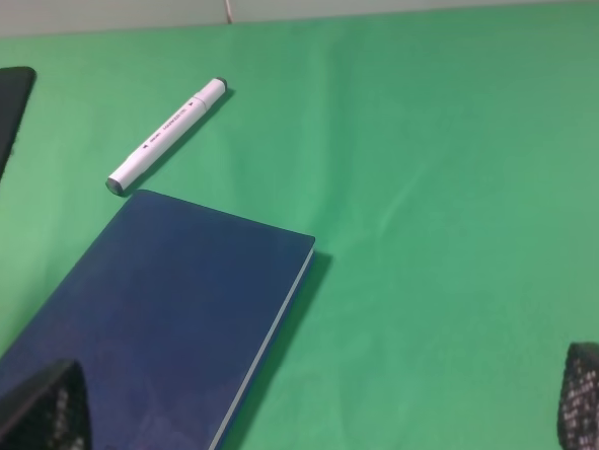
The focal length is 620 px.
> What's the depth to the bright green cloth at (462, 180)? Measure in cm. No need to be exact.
50
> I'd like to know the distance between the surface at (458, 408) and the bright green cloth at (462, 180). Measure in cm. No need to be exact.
19
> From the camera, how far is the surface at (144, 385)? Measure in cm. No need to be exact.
38
